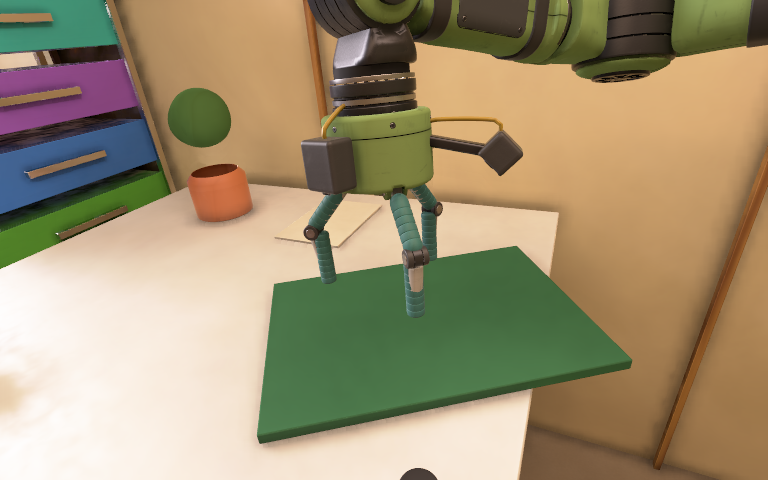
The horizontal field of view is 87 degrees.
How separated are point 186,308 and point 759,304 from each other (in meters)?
1.110

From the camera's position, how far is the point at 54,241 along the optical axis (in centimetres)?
108.3

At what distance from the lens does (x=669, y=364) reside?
975 mm

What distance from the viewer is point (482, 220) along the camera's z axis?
0.885 m

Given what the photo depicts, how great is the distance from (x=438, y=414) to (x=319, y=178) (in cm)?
31.3

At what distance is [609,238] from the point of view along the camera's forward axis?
0.899m

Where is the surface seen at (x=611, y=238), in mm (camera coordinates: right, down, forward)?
(501, -3, 897)

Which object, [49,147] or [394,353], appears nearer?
[394,353]

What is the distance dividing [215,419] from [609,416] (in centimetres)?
106.9

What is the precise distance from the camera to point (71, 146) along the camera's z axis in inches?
42.98

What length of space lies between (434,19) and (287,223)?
72.0cm

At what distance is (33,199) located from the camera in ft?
3.375

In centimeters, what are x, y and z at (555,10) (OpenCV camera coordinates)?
(14.4, -19.3, 34.3)

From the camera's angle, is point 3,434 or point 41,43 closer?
point 3,434

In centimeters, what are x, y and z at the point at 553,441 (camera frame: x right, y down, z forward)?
(49.5, 58.9, 119.1)

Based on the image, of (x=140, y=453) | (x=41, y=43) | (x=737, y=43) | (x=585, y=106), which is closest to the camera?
(x=737, y=43)

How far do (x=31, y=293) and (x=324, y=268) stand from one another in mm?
719

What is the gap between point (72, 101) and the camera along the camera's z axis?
1080 mm

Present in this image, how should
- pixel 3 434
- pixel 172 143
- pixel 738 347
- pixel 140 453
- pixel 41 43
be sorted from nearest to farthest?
pixel 140 453
pixel 3 434
pixel 738 347
pixel 41 43
pixel 172 143

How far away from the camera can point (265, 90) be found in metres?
1.087

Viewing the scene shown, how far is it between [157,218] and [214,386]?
2.216 feet

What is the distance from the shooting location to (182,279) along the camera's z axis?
0.758 meters

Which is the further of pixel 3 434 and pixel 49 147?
pixel 49 147
